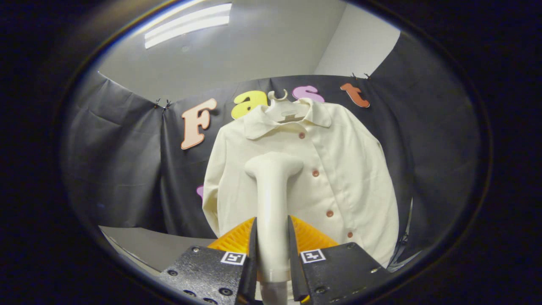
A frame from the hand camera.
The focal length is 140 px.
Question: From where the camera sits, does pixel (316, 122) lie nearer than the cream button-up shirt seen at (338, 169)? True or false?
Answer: false

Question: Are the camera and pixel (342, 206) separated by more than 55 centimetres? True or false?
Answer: false

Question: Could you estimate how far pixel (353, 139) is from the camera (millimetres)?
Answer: 311 millimetres

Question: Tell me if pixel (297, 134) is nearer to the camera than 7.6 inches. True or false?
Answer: false

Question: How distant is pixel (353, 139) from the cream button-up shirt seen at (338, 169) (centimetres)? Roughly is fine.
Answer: 11 centimetres

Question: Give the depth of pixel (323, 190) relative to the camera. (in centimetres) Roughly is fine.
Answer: 26 centimetres

